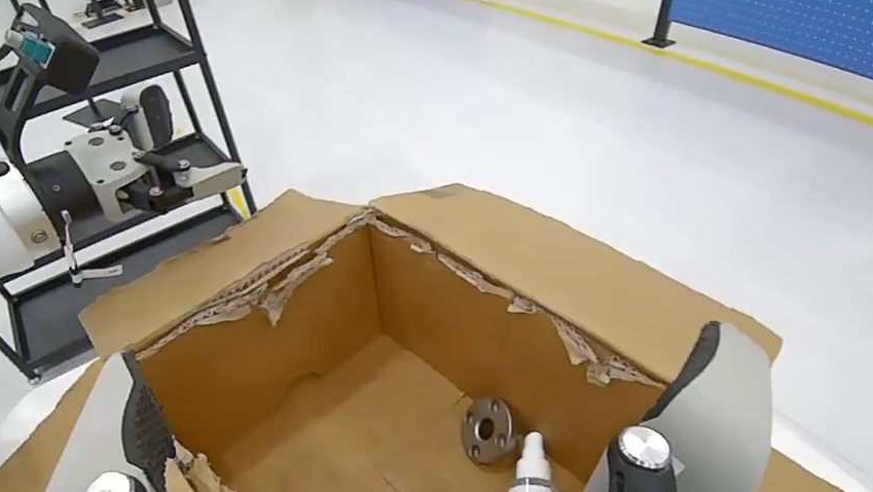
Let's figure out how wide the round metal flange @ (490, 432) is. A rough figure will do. 50 mm
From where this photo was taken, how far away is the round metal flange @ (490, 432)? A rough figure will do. 425 mm
